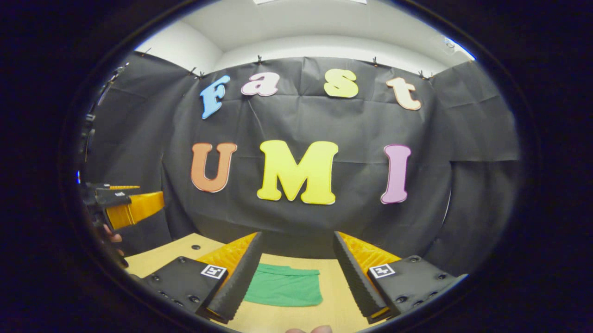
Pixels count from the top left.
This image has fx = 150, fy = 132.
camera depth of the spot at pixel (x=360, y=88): 679 mm.
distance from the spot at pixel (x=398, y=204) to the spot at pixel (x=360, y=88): 745 mm.
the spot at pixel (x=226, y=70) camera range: 787 mm.
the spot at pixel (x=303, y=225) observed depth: 627 mm.
